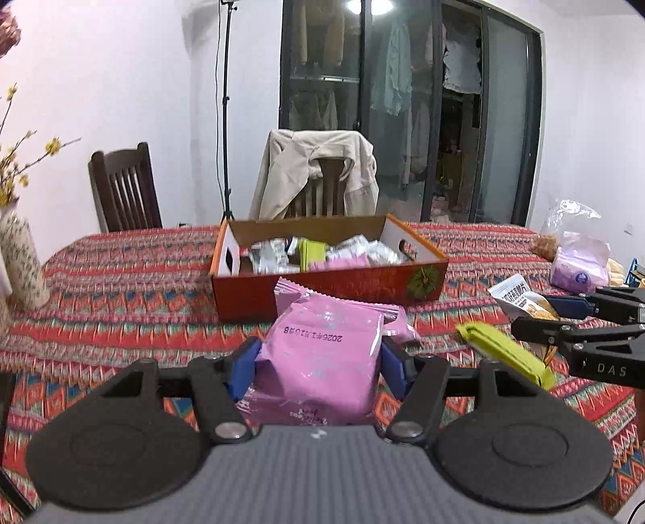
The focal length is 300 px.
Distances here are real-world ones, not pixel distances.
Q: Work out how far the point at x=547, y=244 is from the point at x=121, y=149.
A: About 133.8cm
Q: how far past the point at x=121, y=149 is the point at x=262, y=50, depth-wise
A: About 66.2cm
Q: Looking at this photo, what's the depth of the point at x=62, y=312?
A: About 34.1cm
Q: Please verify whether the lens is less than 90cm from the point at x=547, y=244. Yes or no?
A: Yes
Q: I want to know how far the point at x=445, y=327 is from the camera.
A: About 37.0cm
